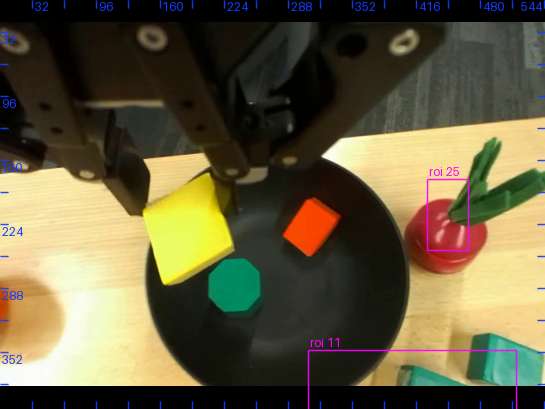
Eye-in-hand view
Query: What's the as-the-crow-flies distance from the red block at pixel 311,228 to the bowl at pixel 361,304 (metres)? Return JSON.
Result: {"estimate_m": 0.066}
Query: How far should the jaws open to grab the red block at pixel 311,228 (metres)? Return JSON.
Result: {"estimate_m": 0.030}
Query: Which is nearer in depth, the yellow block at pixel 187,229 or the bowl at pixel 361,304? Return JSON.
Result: {"estimate": "yellow block"}
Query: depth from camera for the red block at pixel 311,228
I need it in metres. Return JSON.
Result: {"estimate_m": 0.288}
